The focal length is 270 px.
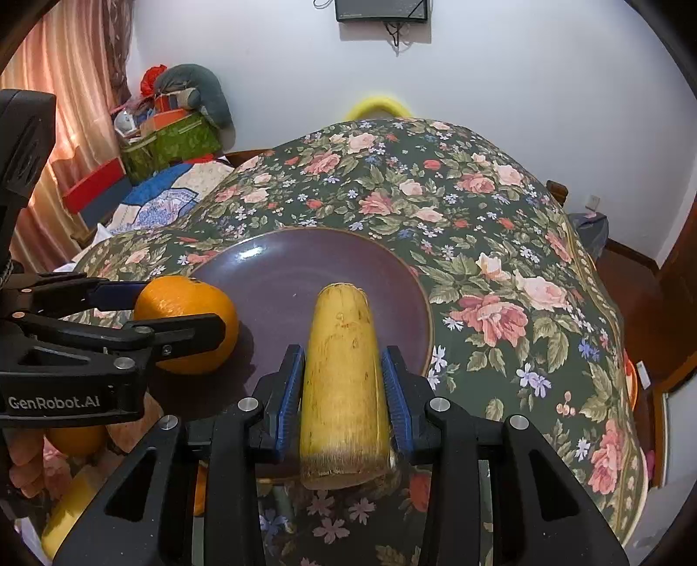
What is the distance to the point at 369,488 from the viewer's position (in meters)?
0.10

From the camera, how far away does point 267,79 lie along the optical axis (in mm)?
1065

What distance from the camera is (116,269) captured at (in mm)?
228

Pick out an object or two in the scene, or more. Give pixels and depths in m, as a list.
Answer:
- cluttered bed (165, 187): 0.753 m
- plate (304, 270): 0.209 m
- orange (190, 298): 0.133 m

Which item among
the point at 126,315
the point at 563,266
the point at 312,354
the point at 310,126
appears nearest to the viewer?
the point at 312,354

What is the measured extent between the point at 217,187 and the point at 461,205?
464mm

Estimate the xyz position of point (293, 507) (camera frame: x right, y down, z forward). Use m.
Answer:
(-0.023, 0.107, 0.098)

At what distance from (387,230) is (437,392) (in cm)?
20.4

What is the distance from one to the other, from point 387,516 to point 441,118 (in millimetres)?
1369

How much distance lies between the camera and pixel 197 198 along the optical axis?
73.8 centimetres

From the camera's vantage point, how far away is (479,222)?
0.28 meters

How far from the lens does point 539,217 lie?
0.986 feet

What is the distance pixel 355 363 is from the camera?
0.10 metres

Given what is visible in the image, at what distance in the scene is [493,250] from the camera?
0.778 ft

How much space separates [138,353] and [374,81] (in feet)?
4.45

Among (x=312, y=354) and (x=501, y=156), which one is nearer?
(x=312, y=354)

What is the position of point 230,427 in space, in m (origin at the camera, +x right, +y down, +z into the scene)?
(-0.030, 0.038, 0.063)

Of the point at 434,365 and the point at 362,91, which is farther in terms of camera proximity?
the point at 362,91
